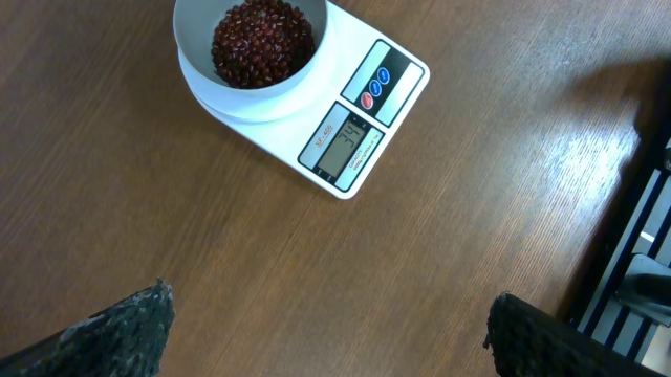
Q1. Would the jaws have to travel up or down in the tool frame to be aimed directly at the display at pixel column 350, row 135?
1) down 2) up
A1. 1) down

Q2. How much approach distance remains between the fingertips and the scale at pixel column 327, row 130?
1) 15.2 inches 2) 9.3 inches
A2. 2) 9.3 inches

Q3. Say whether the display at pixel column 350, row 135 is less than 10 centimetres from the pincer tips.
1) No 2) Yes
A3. 1) No

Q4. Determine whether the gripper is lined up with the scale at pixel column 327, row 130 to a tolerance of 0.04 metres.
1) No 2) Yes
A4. 2) Yes

